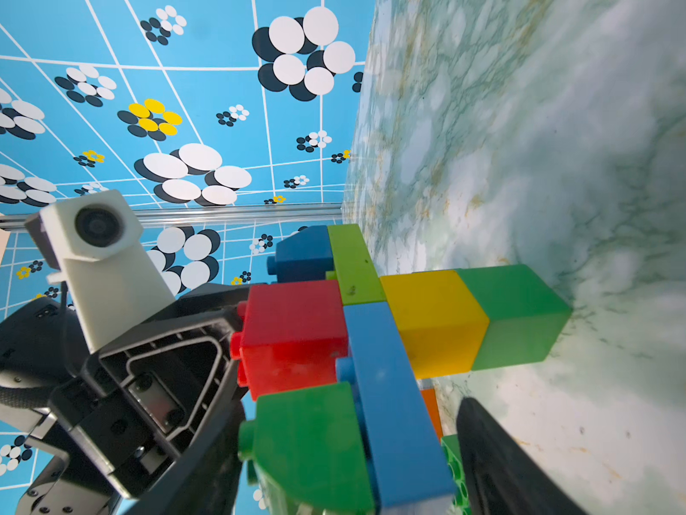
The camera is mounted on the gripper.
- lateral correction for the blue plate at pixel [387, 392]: Right
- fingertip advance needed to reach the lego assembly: 2.6 cm
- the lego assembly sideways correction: Right 3.4 cm
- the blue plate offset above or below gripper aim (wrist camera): Up 1.5 cm
